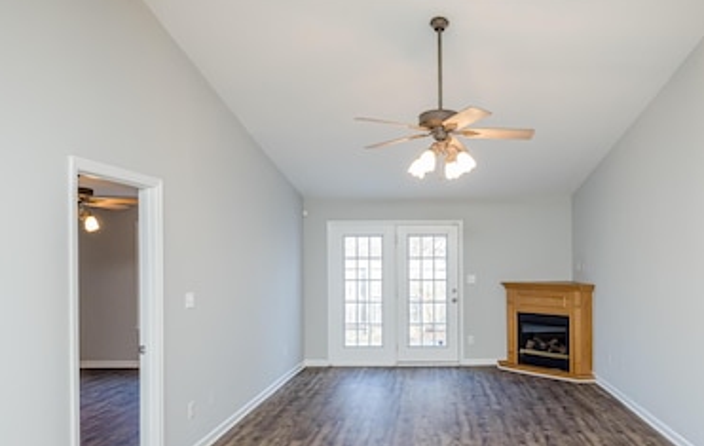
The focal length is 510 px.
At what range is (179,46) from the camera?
13.6 ft

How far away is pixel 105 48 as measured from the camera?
3272 millimetres

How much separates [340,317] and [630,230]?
4.24 metres

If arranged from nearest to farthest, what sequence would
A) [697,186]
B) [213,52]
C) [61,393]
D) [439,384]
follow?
[61,393] < [697,186] < [213,52] < [439,384]

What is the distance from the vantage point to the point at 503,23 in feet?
11.7

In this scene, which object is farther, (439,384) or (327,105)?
(439,384)

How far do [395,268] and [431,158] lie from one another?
14.1 feet

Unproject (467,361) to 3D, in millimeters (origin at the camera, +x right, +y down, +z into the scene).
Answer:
(1723, 2054, 7127)

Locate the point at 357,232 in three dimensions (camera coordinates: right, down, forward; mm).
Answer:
(135, 166, 7541)

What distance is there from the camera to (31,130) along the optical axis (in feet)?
8.72

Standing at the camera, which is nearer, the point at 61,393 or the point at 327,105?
the point at 61,393

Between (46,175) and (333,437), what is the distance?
110 inches

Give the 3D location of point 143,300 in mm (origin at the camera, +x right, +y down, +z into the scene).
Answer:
(-1325, 535, 3583)

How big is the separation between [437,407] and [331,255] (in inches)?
125

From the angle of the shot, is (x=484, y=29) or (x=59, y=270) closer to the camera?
(x=59, y=270)

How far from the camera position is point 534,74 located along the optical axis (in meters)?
4.13

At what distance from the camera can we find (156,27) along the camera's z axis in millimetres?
3847

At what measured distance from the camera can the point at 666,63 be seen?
148 inches

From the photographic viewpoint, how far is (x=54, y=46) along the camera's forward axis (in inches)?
113

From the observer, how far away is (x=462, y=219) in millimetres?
7337

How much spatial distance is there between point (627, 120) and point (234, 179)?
12.4ft

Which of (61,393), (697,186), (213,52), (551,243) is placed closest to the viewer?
(61,393)

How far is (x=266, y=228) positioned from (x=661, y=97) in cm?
414
